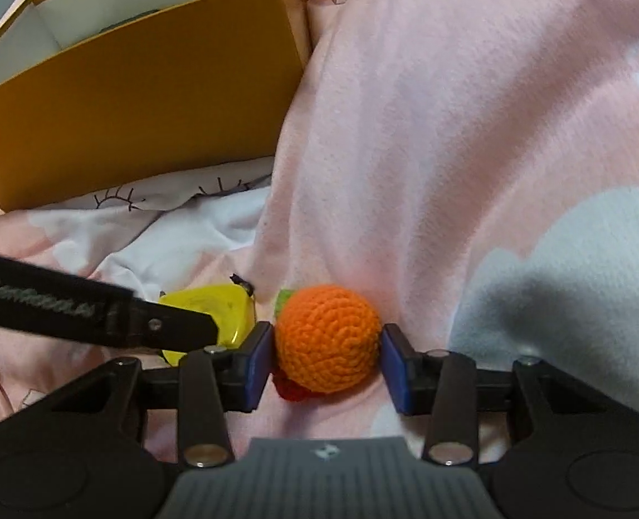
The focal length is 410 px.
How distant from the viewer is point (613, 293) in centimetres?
7.1

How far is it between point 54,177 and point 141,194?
3.12 inches

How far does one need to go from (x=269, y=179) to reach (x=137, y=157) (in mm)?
93

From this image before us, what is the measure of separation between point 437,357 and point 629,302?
0.048 m

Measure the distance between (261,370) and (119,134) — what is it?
0.663 feet

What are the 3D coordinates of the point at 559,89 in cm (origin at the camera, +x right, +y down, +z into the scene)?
(6.9, -4.9, 10.0)

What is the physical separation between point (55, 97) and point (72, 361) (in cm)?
15.9

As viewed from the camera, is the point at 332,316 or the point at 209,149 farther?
the point at 209,149

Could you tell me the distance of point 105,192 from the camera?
27.4 cm

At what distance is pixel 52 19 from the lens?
33.3 centimetres

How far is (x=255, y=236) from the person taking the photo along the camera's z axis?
0.722ft

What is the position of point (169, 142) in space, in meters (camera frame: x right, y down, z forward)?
(-0.096, -0.074, 0.249)

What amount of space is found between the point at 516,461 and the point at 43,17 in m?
0.520

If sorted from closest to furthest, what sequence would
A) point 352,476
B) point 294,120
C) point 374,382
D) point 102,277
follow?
point 352,476, point 374,382, point 294,120, point 102,277

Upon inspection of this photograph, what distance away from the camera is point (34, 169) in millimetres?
256

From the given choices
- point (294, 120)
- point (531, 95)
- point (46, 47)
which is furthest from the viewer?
point (46, 47)

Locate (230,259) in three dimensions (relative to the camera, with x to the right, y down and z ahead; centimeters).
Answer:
(-5.1, 0.0, 23.7)

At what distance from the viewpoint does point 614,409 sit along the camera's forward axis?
0.065 meters

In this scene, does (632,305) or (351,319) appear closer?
(632,305)

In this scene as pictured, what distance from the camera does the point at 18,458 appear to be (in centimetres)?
4.9

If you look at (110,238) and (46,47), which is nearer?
(110,238)

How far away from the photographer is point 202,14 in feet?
0.577

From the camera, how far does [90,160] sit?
0.840 feet
